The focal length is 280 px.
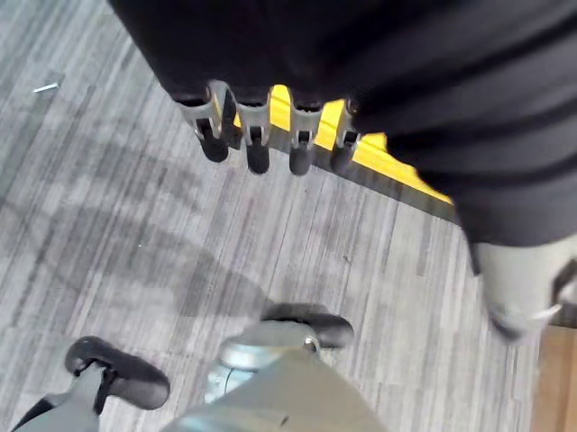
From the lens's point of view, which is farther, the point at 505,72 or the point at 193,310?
the point at 193,310

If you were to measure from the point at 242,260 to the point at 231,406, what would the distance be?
1.496 ft

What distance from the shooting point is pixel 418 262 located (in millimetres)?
762

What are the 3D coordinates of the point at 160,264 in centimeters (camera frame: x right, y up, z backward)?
(-26.4, -6.4, -55.9)

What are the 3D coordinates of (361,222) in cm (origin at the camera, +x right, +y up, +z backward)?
(17.3, 2.3, -71.0)

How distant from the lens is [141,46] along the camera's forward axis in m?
0.081

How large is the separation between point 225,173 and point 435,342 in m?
0.695

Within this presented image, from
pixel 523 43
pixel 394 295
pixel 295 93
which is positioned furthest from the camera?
pixel 394 295

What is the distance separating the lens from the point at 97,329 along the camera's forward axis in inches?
20.54

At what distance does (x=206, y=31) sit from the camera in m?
0.070

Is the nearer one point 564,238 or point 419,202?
point 564,238

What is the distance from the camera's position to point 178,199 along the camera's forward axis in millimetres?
578

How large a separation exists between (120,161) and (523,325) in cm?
64.4

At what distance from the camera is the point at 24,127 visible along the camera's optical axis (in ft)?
1.728

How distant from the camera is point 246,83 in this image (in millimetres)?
86

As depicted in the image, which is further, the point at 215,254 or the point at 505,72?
the point at 215,254

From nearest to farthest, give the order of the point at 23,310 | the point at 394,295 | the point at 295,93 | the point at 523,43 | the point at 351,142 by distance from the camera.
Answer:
the point at 523,43 → the point at 295,93 → the point at 351,142 → the point at 23,310 → the point at 394,295

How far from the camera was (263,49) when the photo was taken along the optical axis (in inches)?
2.79

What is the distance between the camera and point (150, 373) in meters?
0.526

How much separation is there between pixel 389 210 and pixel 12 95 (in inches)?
33.13

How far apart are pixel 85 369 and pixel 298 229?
0.475m

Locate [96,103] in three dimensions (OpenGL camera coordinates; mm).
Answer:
(-386, 251, -554)

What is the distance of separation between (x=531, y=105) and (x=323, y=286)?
24.04 inches
